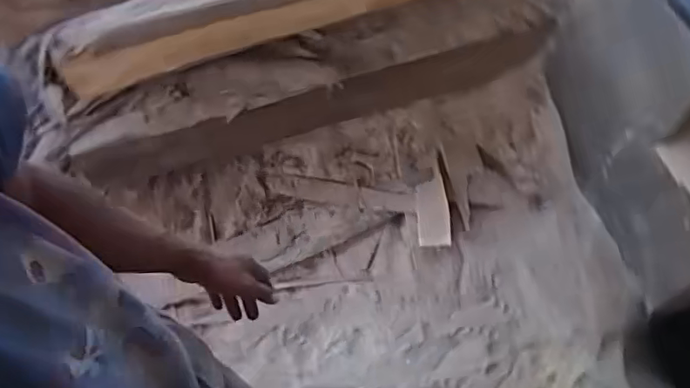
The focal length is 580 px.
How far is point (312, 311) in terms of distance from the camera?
58.99 inches

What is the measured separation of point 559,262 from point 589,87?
460 mm

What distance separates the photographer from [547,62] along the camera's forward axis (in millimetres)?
1520

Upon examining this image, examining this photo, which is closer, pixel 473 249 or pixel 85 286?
pixel 85 286

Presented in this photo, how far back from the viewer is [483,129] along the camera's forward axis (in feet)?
5.315

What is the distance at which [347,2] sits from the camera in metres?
1.296

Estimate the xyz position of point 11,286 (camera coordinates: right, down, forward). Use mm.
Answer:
(-156, 43, 270)

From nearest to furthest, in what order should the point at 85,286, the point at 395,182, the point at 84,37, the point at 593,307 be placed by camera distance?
the point at 85,286
the point at 84,37
the point at 593,307
the point at 395,182

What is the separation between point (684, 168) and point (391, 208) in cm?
69.1

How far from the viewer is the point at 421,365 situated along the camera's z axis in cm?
140.9

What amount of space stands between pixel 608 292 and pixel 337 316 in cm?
67.9

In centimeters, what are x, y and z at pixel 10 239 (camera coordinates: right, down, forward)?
(-16.4, 2.2, 28.4)

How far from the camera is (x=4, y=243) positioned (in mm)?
278

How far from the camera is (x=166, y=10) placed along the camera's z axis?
1255mm

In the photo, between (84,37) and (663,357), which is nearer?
(84,37)

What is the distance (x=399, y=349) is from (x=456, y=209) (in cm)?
41.3

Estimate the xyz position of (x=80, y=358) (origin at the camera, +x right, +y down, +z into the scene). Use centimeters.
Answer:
(-14.3, 8.9, 31.2)

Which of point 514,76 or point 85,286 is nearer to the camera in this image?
point 85,286

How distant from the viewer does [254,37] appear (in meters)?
1.307

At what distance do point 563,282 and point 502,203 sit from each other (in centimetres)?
26.5

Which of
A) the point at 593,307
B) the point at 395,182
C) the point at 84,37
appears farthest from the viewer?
the point at 395,182

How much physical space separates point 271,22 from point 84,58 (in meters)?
0.412

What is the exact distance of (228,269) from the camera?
2.226ft
